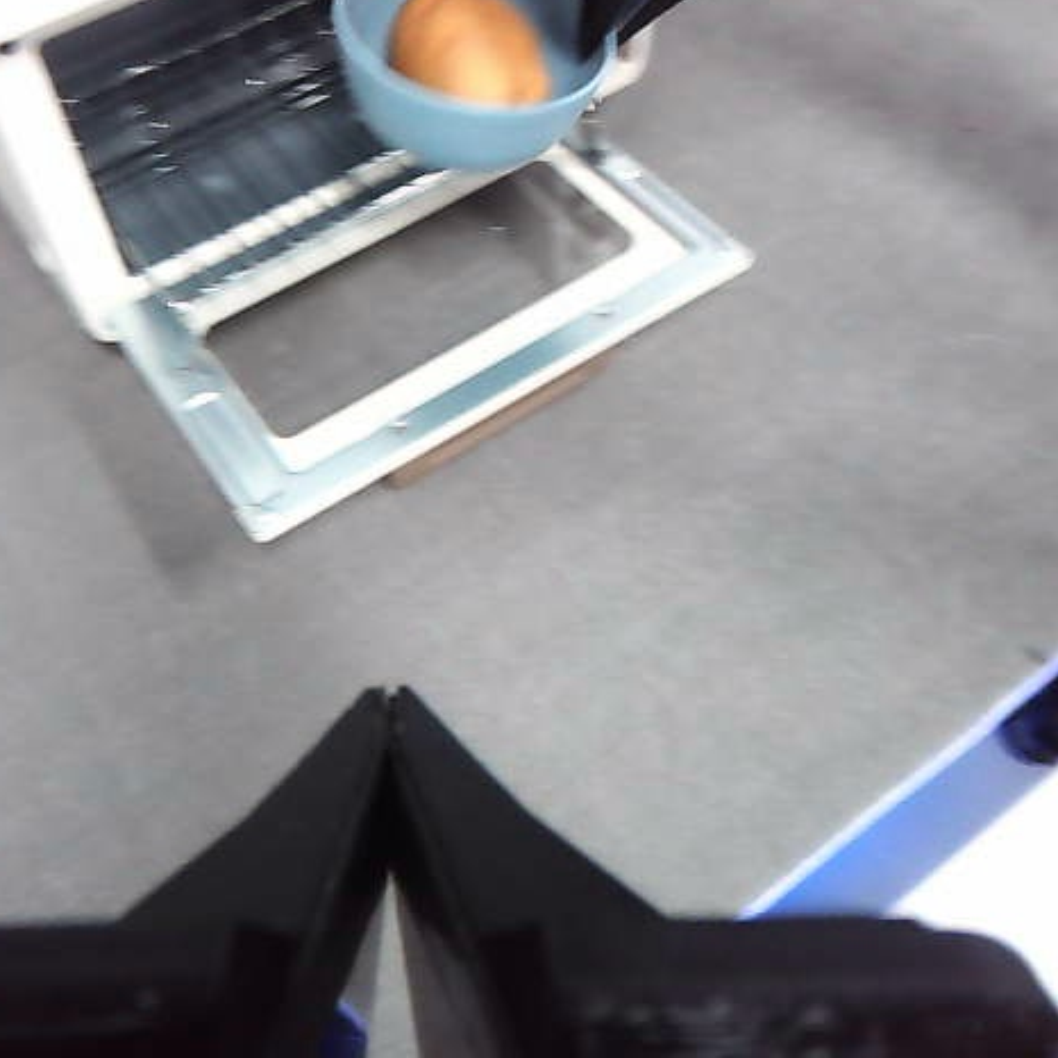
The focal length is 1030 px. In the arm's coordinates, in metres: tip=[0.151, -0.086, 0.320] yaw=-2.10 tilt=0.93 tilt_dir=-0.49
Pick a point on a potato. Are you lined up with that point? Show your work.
Potato: at (464, 44)
Spot straight below the gripper: (443, 1051)
Offset right in the picture ~ 0.025 m
Offset up in the picture ~ 0.360 m
Picture right, in the arm's axes = (cos(yaw), sin(yaw)) = (cos(-2.10), sin(-2.10)) = (-0.505, -0.863)
Picture up, in the arm's axes = (-sin(yaw), cos(yaw)) = (0.863, -0.505)
Move = offset right * picture right + offset up * picture up = 0.025 * (-0.505, -0.863) + 0.360 * (0.863, -0.505) = (0.298, -0.203) m
New position = tip + move = (0.151, -0.086) + (0.298, -0.203) = (0.449, -0.289) m
Distance to move = sqrt(0.298**2 + (-0.203)**2) = 0.361 m
Lined up (within 0.02 m)? 0.361 >= 0.02, so no
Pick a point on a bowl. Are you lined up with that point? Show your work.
Bowl: at (459, 121)
Spot straight below the gripper: (443, 1051)
Offset right in the picture ~ 0.020 m
Offset up in the picture ~ 0.324 m
Picture right, in the arm's axes = (cos(yaw), sin(yaw)) = (cos(-2.10), sin(-2.10)) = (-0.505, -0.863)
Picture up, in the arm's axes = (-sin(yaw), cos(yaw)) = (0.863, -0.505)
Move = offset right * picture right + offset up * picture up = 0.020 * (-0.505, -0.863) + 0.324 * (0.863, -0.505) = (0.270, -0.181) m
New position = tip + move = (0.151, -0.086) + (0.270, -0.181) = (0.421, -0.267) m
Distance to move = sqrt(0.270**2 + (-0.181)**2) = 0.325 m
Lined up (within 0.02 m)? 0.325 >= 0.02, so no
